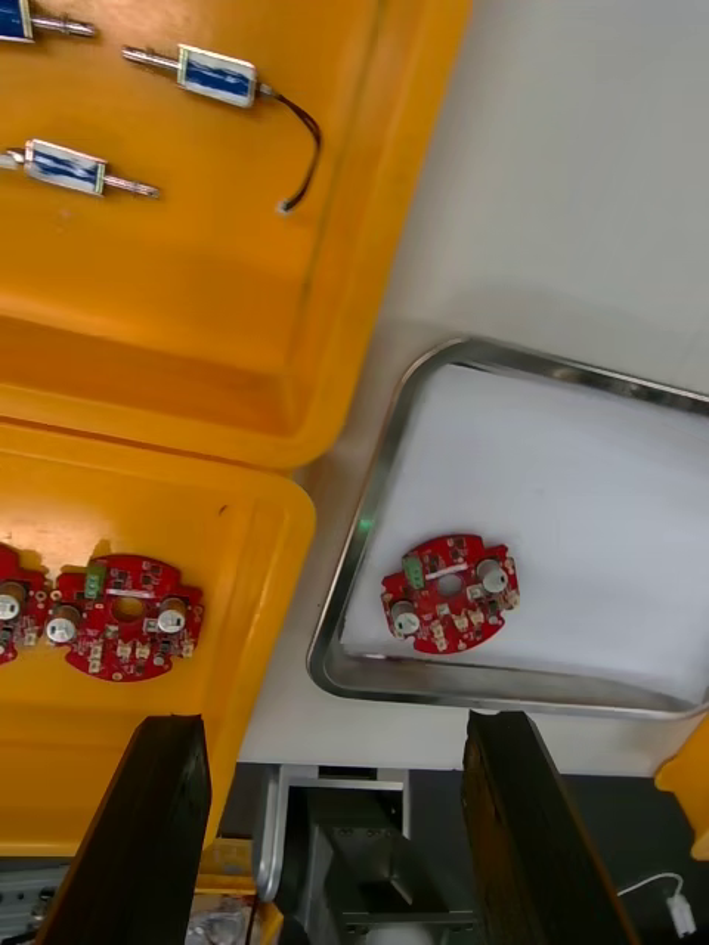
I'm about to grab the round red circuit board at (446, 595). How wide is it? 3.6 inches
